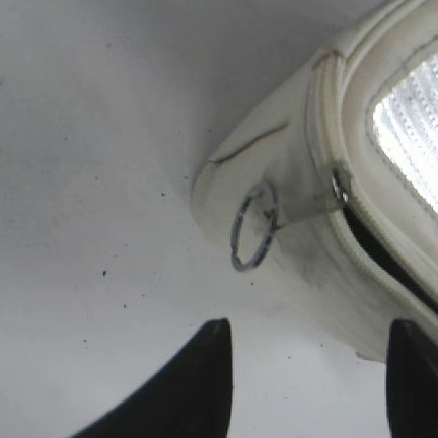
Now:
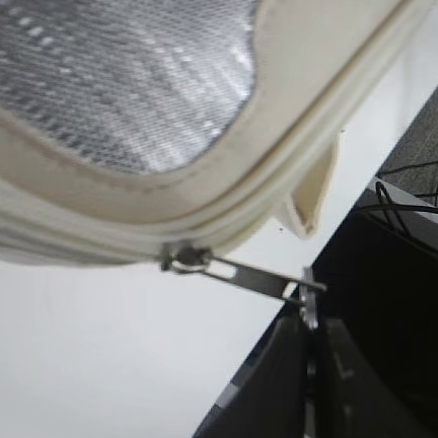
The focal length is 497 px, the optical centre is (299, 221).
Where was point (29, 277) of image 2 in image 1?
[256, 371]
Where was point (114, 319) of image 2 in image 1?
[302, 425]
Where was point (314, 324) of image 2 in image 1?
on the gripper
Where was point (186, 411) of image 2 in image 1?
out of view
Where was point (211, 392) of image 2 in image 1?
out of view
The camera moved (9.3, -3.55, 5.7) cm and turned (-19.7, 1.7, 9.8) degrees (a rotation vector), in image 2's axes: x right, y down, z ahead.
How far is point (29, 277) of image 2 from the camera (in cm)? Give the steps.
In image 1: (256, 371)
Lens distortion: small
Corrected for the turn = (256, 371) rotated by (19.7, -1.7, -9.8) degrees = (254, 203)
Disparity in x = 254 - 29 = 225 px
Pixels from centre = 254 - 299 = -45 px
Depth = (focal length × move right - pixels from centre × move ahead) / disparity = (497 × 9.3 - (-45) × 5.7) / 225 = (4622.1 - (-256.5)) / 225 = 4878.6 / 225 = 21.7 cm
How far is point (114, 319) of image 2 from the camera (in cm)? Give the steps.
In image 1: (302, 425)
Lens distortion: small
Corrected for the turn = (302, 425) rotated by (19.7, -1.7, -9.8) degrees = (306, 242)
Disparity in x = 306 - 114 = 192 px
Pixels from centre = 306 - 299 = 7 px
Depth = (focal length × move right - pixels from centre × move ahead) / disparity = (497 × 9.3 - 7 × 5.7) / 192 = (4622.1 - 39.9) / 192 = 4582.2 / 192 = 23.9 cm
